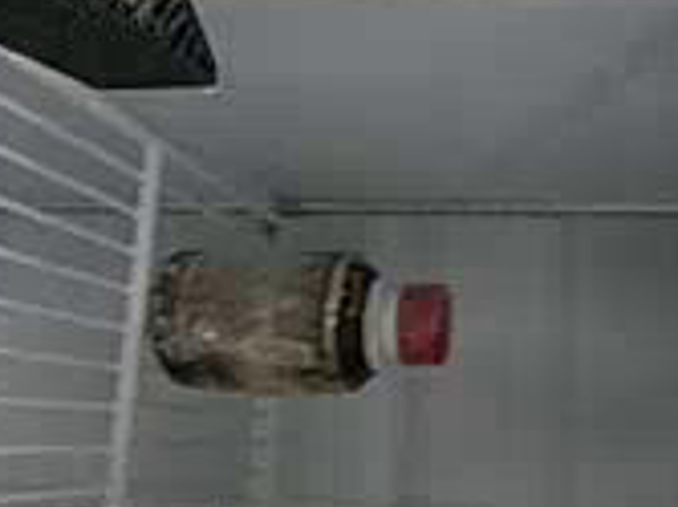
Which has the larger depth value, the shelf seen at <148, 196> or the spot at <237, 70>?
The shelf seen at <148, 196>
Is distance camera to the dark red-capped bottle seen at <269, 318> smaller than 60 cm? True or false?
True
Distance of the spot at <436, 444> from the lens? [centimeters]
~53.5 cm
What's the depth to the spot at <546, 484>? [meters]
~0.510 m
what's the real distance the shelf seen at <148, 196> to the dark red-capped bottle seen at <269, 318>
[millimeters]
~80 mm
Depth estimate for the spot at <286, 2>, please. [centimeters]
~28.7 cm
